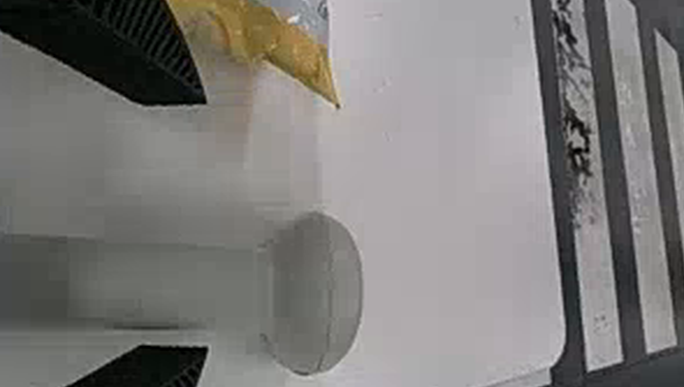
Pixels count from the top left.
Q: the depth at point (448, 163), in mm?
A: about 372 millimeters
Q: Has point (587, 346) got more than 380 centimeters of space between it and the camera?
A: no
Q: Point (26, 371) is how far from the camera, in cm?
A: about 19.1 centimeters
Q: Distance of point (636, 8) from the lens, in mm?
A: about 3340 millimeters
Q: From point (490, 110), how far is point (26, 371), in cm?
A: about 36.0 centimeters
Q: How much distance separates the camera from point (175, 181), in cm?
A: about 23.5 centimeters
